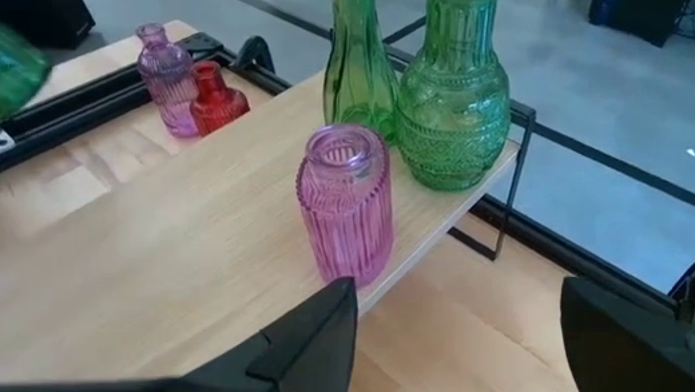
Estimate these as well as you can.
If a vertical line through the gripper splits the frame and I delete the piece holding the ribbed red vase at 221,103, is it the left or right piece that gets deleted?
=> Left
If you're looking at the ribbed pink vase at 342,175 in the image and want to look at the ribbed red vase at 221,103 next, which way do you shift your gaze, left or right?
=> Left
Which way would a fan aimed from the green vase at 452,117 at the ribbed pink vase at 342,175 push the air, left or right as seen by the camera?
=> Left
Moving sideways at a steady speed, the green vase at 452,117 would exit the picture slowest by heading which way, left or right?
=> Left
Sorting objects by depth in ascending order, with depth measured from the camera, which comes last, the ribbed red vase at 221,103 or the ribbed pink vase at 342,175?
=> The ribbed red vase
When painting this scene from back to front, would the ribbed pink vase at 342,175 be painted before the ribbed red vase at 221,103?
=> No
